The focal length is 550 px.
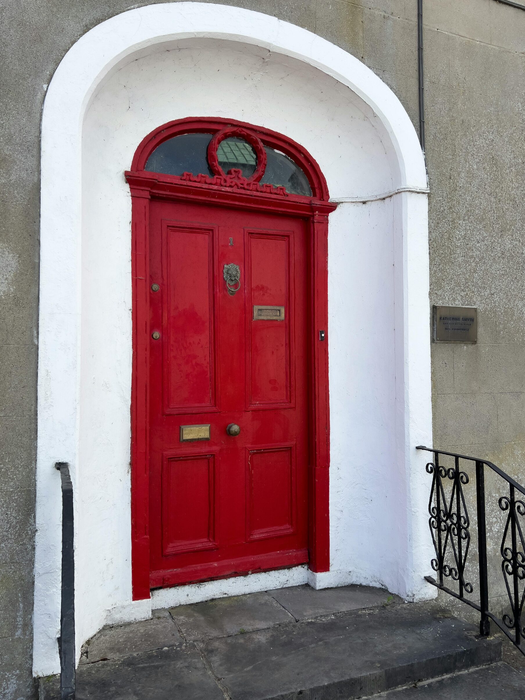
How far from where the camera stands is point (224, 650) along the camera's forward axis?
287 cm

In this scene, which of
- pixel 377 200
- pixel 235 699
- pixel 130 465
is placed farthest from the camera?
pixel 377 200

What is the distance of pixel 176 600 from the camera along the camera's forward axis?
3387 mm

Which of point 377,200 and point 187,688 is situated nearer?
point 187,688

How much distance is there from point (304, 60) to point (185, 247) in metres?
1.41

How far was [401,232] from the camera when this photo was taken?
3673 millimetres

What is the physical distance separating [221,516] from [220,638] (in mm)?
753

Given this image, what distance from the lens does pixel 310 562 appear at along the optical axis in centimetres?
377

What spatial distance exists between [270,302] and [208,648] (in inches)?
83.1

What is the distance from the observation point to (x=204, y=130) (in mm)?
3563

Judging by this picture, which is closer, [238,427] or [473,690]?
[473,690]

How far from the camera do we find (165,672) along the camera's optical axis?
2.64m

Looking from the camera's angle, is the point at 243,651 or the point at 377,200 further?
the point at 377,200

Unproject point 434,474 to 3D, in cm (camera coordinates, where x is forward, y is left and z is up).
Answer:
(350, -110, -79)

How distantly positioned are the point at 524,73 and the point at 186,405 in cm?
361

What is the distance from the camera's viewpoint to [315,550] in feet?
12.2

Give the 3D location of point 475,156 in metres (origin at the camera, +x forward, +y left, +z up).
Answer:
(4.00, -1.57, 1.42)

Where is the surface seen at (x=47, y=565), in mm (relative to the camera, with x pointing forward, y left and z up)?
(2667, 1049, -1051)

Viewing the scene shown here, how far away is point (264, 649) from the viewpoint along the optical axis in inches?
113

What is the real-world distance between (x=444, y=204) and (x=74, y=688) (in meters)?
3.53

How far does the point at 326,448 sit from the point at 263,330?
3.05ft

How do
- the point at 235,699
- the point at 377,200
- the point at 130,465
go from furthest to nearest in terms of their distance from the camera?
the point at 377,200 → the point at 130,465 → the point at 235,699

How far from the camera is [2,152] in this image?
2.71 metres
